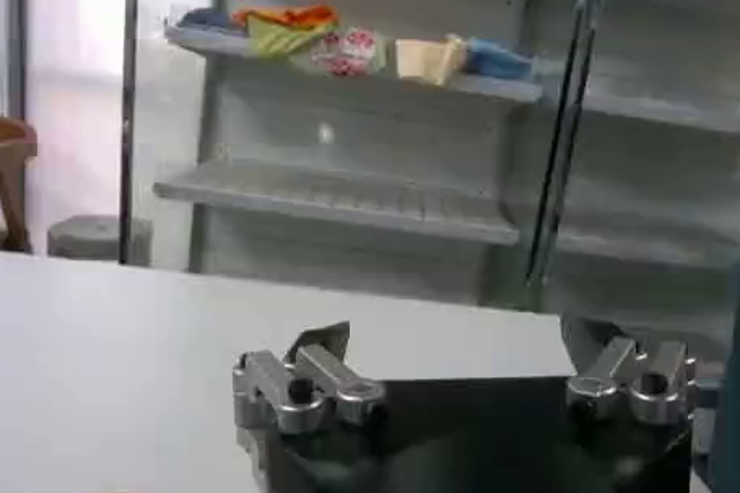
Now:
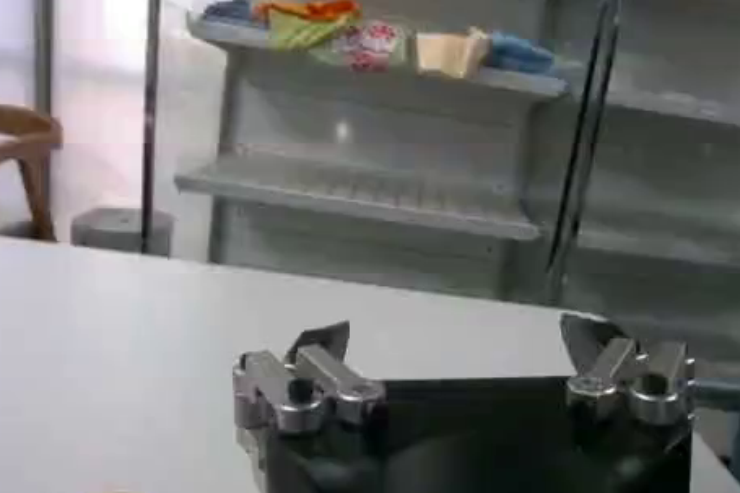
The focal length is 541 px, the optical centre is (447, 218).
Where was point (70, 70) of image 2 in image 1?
[45, 74]
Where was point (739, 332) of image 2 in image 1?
[715, 332]
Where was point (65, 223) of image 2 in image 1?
[41, 233]
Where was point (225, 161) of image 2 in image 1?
[205, 168]
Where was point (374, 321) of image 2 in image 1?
[361, 325]
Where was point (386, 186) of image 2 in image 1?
[367, 191]
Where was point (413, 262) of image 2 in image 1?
[395, 267]
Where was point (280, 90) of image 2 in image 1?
[260, 96]
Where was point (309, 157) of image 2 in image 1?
[290, 162]
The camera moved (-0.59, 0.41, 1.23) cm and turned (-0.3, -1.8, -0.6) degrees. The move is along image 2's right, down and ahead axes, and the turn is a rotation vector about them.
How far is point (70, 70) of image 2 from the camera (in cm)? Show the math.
Match in image 1: (45, 74)
Lens distortion: small
With the camera's turn undone = (45, 74) rotated by (0.3, 1.8, 0.6) degrees = (72, 70)
Disparity in x = 72 - 70 = 2 px, too small to triangulate
Depth by eye ~ 181.3 cm
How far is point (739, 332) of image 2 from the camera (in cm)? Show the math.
Match in image 1: (715, 332)
Lens distortion: small
With the camera's turn undone = (715, 332) rotated by (0.3, 1.8, 0.6) degrees = (735, 334)
Disparity in x = 735 - 739 = -4 px, too small to triangulate
Depth by eye ~ 171.2 cm
